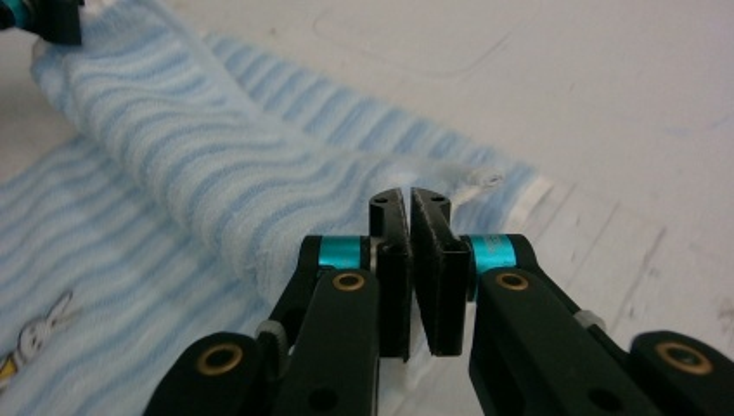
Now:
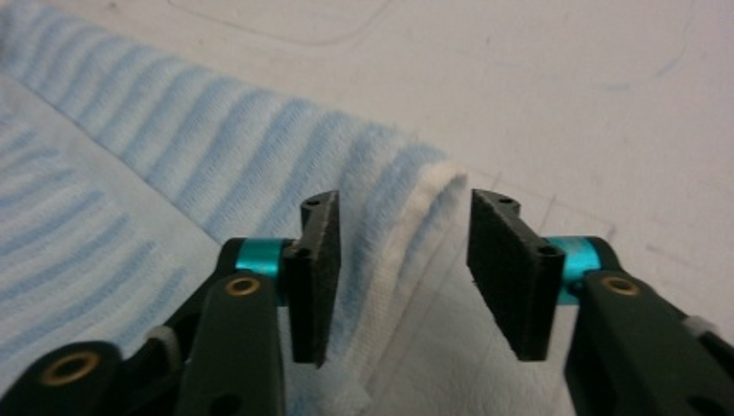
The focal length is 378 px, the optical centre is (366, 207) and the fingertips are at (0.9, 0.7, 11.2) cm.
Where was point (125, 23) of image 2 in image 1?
[284, 46]
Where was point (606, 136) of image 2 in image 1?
[664, 165]
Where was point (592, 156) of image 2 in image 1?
[652, 179]
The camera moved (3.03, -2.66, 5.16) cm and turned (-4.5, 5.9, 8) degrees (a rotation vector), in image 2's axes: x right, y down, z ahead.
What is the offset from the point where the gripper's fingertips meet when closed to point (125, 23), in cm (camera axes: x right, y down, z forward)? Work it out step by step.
In image 1: (284, 46)
Lens distortion: small
Corrected for the turn = (284, 46) rotated by (4.5, -5.9, -8) degrees = (213, 21)
Shift in x = 213 - 125 = 88 px
Pixels from centre = 213 - 366 = -153 px
Depth = (focal length × move right - pixels from centre × move ahead) / shift = (378 × 3.03 - (-153) × 5.16) / 88 = (1145.34 - (-789.48)) / 88 = 1934.82 / 88 = 22.0 cm
Right of the camera ≈ -14.2 cm
Down from the camera ≈ -10.8 cm
Offset = (right, down, depth) - fingertips = (-14.2, -10.8, 22.0) - (0.9, 0.7, 11.2) = (-15.1, -11.5, 10.8) cm
Would the fingertips close on that exact spot? no
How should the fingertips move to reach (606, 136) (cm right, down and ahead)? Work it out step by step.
In image 1: (664, 165)
Lens distortion: small
Corrected for the turn = (664, 165) rotated by (4.5, -5.9, -8) degrees = (599, 102)
Shift in y = 102 - 136 = -34 px
Pixels from centre = 102 - 207 = -105 px
Depth = (focal length × move down - pixels from centre × move ahead) / shift = (378 × (-2.66) - (-105) × 5.16) / (-34) = (-1005.48 - (-541.8)) / (-34) = -463.68 / (-34) = 13.6 cm
Right of the camera = (x - centre x) × depth / focal length = (606 - 366) × 13.6 / 378 = 8.6 cm
Down from the camera = (y - centre y) × depth / focal length = (136 - 207) × 13.6 / 378 = -2.6 cm
Offset = (right, down, depth) - fingertips = (8.6, -2.6, 13.6) - (0.9, 0.7, 11.2) = (7.7, -3.3, 2.4) cm
Would the fingertips close on that exact spot? no
